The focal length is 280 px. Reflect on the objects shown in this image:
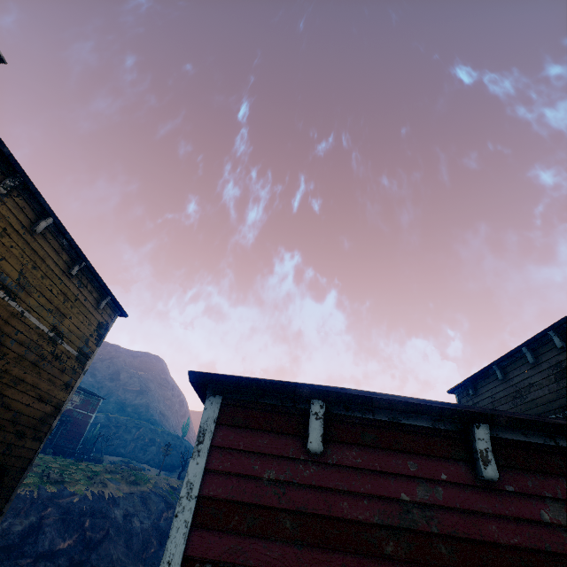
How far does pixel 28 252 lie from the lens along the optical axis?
6863mm

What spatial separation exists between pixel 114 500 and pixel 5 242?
24.7m

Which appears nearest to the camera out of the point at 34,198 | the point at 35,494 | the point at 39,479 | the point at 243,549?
the point at 243,549

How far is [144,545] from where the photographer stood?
69.1 ft

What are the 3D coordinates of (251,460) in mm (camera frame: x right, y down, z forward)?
(-333, 1820, 2920)

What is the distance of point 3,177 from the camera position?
19.9ft

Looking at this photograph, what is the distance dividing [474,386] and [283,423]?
11646 millimetres

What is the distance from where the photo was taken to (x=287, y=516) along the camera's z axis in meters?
2.66

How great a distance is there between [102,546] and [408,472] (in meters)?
26.1

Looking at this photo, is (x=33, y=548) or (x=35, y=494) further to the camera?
(x=35, y=494)

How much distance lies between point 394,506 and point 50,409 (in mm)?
9579

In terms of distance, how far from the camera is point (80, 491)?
20.8m

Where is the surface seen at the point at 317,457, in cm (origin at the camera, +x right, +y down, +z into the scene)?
(36, 181, 296)

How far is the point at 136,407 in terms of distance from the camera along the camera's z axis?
2457 inches

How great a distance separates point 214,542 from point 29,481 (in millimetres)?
26460

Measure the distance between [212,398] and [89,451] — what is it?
44107 mm

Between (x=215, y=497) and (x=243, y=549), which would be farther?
(x=215, y=497)

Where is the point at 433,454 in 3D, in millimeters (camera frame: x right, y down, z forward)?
(1604, 1821, 3027)

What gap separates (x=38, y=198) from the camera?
670 cm

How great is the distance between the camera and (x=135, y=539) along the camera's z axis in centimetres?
2084

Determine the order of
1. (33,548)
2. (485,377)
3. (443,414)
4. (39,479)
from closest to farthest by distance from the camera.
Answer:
(443,414), (485,377), (33,548), (39,479)

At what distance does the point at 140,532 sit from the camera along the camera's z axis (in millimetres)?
21469

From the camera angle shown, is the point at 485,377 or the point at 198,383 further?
the point at 485,377
